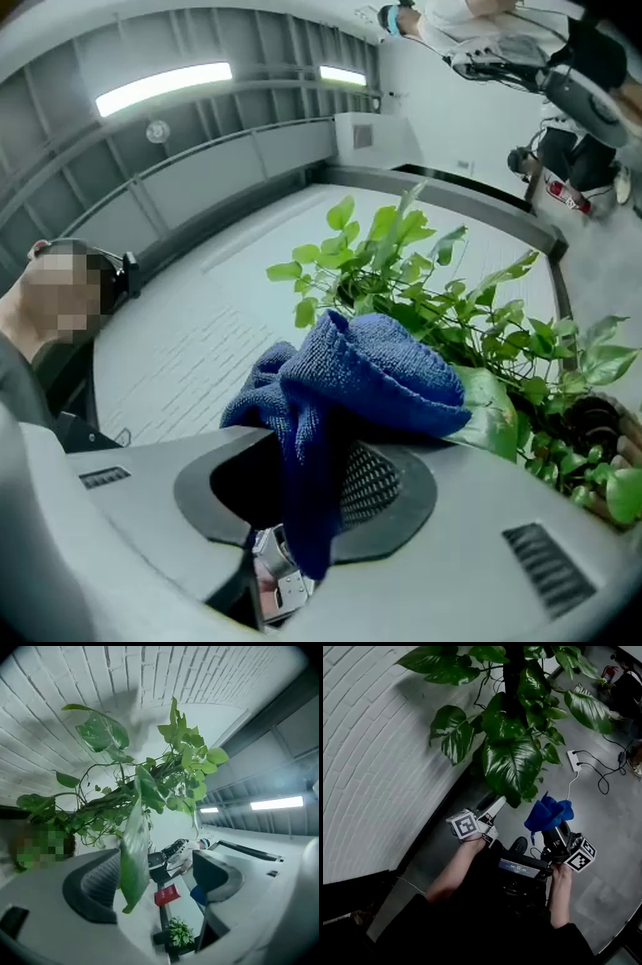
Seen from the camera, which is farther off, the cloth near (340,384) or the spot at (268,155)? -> the spot at (268,155)
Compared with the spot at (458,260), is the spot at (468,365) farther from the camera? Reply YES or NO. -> NO
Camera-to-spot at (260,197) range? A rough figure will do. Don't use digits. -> two thousand two hundred fifty-six millimetres
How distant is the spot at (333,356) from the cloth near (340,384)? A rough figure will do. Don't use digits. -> twelve millimetres
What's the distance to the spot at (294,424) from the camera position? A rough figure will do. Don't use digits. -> eighty-three millimetres
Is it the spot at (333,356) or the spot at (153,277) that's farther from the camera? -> the spot at (153,277)
